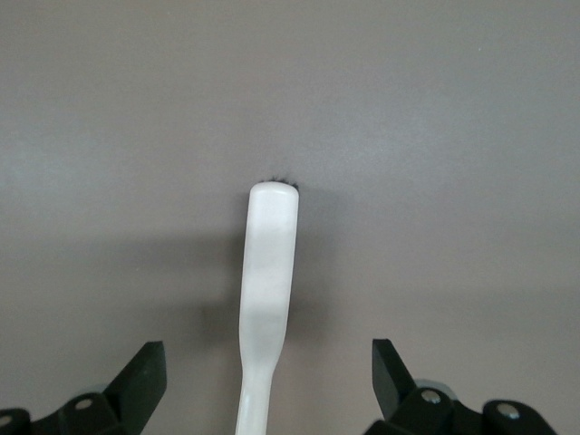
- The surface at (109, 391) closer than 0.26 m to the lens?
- yes
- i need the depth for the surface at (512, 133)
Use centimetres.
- about 30.4 cm
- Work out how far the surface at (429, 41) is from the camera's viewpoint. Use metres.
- about 0.300 m
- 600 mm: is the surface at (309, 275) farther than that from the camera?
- no
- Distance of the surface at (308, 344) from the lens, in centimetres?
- about 32.1 cm
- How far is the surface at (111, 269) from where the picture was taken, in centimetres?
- about 32.1 cm
